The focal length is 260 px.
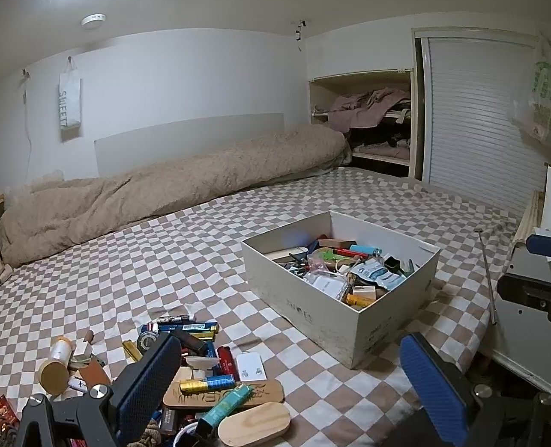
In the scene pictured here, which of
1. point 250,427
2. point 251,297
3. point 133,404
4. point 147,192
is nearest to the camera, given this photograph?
point 133,404

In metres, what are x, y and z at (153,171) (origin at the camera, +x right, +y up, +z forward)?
(-0.583, 0.263, 1.158)

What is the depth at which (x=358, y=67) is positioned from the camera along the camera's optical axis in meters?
1.32

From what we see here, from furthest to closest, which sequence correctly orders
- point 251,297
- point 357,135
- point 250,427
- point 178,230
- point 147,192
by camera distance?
point 357,135 → point 147,192 → point 178,230 → point 251,297 → point 250,427

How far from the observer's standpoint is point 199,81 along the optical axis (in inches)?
51.49

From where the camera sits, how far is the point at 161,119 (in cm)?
125.6

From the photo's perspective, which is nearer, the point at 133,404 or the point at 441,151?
the point at 133,404

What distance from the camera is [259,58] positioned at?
145.2cm

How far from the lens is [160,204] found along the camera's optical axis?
1.07 metres

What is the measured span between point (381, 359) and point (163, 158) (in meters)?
1.37

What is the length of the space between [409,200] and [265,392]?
978 mm

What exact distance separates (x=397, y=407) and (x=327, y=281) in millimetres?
244

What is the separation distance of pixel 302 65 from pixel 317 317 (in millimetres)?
1796

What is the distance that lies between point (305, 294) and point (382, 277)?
0.15m

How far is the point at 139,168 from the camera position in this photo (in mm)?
1155

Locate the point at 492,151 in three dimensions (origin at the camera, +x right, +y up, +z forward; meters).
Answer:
(0.968, 0.376, 0.868)

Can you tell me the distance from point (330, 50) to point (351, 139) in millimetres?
638

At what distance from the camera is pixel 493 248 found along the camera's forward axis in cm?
56.7

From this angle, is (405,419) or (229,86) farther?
(229,86)

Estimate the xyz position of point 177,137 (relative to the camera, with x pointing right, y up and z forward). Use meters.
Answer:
(-0.538, 0.485, 1.328)

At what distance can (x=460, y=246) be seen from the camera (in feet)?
2.04

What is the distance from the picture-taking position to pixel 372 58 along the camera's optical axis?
1219 mm
